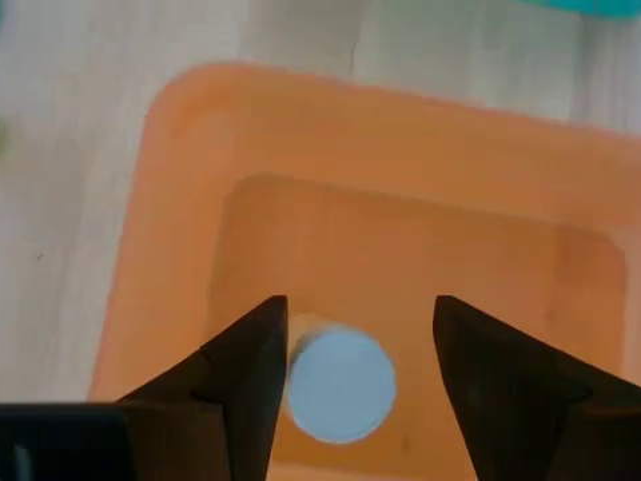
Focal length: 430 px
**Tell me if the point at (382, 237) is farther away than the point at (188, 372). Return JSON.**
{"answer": true}

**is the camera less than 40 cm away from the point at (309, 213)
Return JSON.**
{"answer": true}

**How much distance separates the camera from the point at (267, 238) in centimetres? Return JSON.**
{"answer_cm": 17.1}

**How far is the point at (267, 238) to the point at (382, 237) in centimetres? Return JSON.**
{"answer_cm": 4.6}

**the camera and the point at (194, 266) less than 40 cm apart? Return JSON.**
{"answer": true}

